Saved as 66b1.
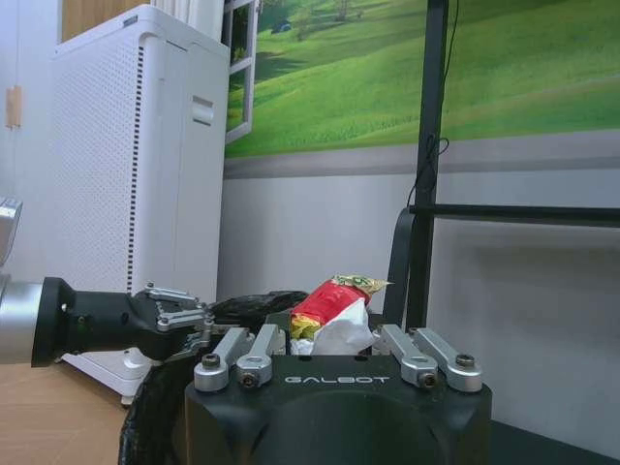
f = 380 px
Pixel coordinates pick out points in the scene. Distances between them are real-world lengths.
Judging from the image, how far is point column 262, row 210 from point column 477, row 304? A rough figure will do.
About 0.80 metres.
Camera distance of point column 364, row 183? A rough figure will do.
About 1.16 metres.
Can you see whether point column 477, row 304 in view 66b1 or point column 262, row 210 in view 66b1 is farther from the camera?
Point column 262, row 210 in view 66b1.
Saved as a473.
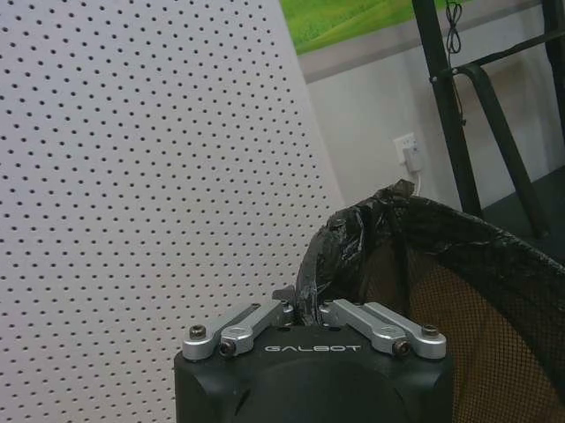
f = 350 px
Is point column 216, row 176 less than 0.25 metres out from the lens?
No.
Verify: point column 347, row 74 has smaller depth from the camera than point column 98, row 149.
No.
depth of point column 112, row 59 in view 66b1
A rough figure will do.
About 1.02 metres.
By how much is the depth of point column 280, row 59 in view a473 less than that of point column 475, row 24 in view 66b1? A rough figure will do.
0.50 metres.
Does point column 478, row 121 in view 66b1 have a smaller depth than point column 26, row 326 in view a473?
No.
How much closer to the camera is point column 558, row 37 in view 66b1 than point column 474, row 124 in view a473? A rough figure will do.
0.38 metres.
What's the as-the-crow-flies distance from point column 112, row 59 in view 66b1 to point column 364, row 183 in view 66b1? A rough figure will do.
About 0.79 metres.
